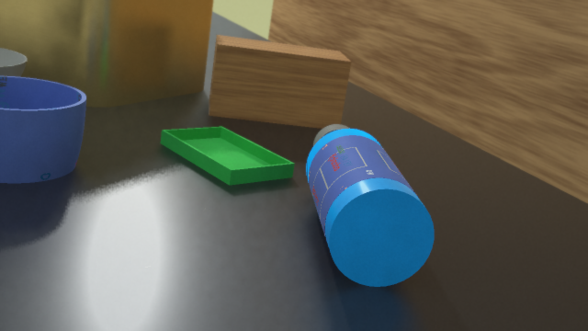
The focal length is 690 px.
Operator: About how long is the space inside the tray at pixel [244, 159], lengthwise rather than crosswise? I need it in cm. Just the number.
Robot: 8.2
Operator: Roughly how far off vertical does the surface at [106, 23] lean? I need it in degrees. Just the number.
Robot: 0
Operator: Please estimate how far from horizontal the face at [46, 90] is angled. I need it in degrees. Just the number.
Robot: 89
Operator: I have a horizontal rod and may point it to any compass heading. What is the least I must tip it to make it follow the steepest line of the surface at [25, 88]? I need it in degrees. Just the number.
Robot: 89
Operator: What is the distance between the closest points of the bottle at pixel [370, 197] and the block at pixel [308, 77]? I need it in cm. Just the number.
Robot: 13.7
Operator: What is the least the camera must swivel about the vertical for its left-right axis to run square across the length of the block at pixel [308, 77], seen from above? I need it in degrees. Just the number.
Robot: 81
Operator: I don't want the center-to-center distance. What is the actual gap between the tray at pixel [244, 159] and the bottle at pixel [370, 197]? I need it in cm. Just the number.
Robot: 1.4
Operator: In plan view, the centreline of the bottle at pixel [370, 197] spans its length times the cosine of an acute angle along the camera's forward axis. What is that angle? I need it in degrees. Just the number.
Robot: 8
